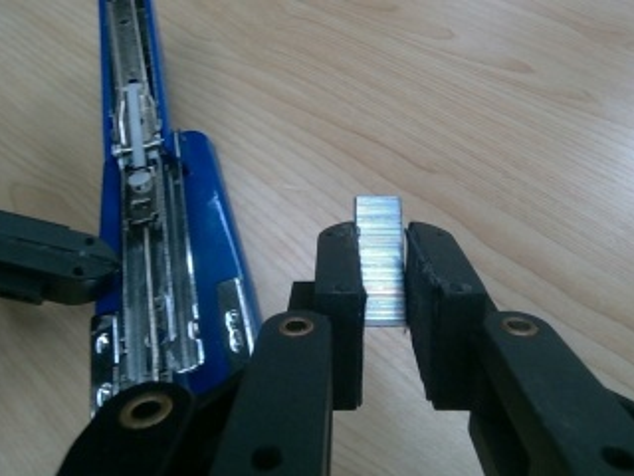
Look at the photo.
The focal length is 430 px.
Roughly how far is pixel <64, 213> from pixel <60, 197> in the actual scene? 1.0 centimetres
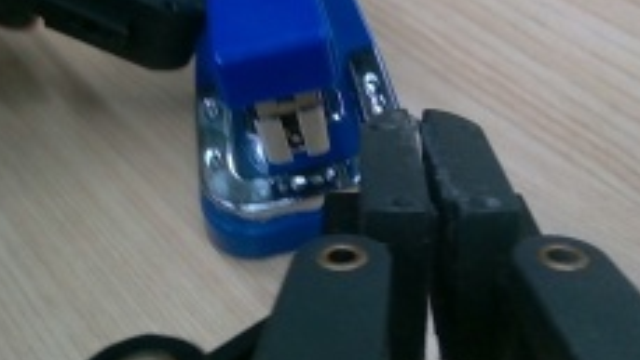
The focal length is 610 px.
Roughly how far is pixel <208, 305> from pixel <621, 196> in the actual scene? 10.8 centimetres
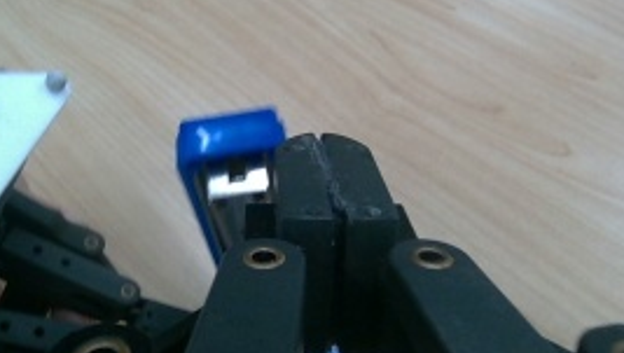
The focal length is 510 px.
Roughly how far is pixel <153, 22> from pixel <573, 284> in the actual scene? 29.6 centimetres
